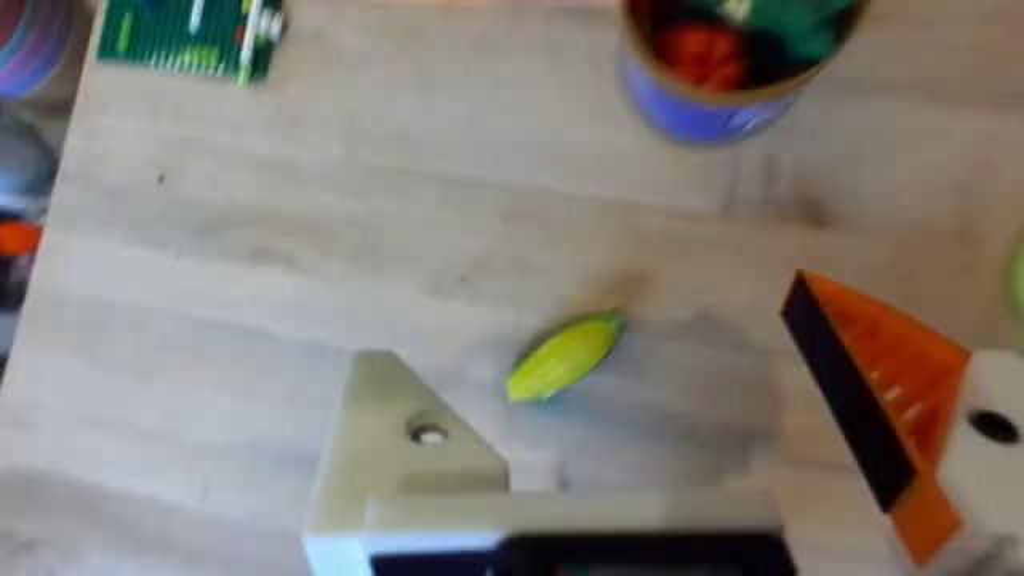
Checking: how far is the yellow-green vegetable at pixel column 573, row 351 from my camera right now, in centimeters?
40.2
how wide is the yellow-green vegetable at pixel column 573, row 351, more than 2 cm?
yep
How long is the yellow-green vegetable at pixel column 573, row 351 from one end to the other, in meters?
0.100
